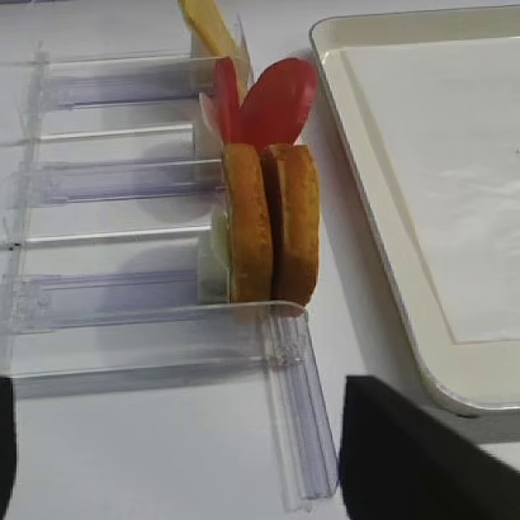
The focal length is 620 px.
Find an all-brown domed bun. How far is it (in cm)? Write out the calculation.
Pixel: (289, 168)
Edge pixels: (287, 145), (300, 303)
Span in the image = sqrt((300 - 287)^2 + (303 - 145)^2) = 159 px
Actual span: about 8.2 cm
Distance = focal length * actual span / span in the image = 620 * 8.2 / 159 = 32.0 cm
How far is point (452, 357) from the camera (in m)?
0.353
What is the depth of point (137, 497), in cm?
31.4
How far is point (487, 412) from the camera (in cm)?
32.3
